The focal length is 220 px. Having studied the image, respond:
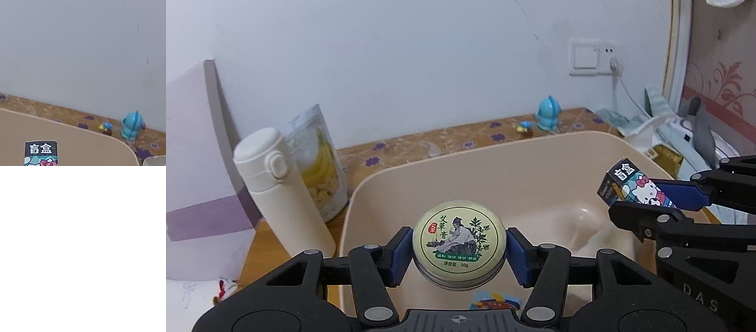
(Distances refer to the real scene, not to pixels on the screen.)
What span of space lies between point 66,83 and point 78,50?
9.4 centimetres

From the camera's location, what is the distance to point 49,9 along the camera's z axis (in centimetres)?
53.6

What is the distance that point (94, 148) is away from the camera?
292 mm

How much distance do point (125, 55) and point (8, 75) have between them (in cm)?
31.3

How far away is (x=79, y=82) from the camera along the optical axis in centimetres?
58.5

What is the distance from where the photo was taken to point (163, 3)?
50.7cm

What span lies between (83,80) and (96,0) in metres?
0.206

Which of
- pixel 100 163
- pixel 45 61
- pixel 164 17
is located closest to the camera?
pixel 100 163

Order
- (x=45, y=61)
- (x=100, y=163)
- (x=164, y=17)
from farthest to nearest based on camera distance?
(x=45, y=61), (x=164, y=17), (x=100, y=163)

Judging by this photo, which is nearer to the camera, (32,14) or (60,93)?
(32,14)

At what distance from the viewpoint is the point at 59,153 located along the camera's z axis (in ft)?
0.980

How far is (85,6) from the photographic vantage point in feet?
1.730

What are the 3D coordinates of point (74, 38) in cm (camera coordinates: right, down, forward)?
(-1.8, -11.0, 55.3)

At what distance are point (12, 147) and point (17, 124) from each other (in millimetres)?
41

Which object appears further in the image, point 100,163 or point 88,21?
point 88,21

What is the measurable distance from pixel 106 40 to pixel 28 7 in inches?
8.22

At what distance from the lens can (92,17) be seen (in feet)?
1.752

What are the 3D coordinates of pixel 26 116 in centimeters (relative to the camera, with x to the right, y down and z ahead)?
(-7.4, 4.5, 29.1)

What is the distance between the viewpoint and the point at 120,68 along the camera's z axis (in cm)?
56.5

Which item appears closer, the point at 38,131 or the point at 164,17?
the point at 38,131

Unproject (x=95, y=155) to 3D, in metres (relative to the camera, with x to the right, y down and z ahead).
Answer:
(0.019, 0.096, 0.293)

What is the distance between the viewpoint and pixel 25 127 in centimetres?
29.4

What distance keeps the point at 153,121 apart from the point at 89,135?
0.364m
